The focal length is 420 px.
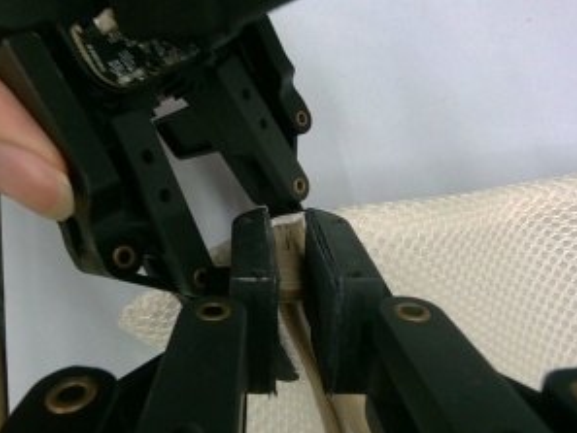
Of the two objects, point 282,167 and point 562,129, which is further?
point 562,129

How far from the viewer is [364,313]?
0.075 metres

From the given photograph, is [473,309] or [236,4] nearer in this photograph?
[236,4]

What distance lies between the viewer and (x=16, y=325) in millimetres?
157

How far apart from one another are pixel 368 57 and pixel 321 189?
0.076 m

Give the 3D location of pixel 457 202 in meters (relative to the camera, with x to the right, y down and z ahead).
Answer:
(0.066, -0.005, 0.173)

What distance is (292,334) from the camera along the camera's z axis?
100 mm

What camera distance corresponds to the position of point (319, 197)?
0.190 m

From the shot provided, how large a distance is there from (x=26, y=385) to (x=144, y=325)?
52 millimetres

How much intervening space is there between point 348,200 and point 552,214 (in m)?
0.078

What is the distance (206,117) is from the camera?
0.476 ft

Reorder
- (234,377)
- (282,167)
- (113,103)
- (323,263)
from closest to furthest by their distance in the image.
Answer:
(234,377)
(323,263)
(113,103)
(282,167)

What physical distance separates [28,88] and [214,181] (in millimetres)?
103

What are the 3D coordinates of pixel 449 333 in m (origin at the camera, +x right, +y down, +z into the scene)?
(0.024, 0.018, 0.066)

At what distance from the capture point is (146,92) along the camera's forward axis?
0.359ft

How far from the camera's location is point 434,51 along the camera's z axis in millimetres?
221

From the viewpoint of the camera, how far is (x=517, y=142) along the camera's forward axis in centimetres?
21.0

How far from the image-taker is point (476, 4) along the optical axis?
23.4cm

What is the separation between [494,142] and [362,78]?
6.9cm

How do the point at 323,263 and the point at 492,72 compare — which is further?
the point at 492,72

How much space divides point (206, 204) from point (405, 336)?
0.131 meters

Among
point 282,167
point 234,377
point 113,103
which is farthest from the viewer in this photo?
point 282,167

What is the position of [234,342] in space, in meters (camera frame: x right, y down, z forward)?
(-0.008, 0.019, 0.062)
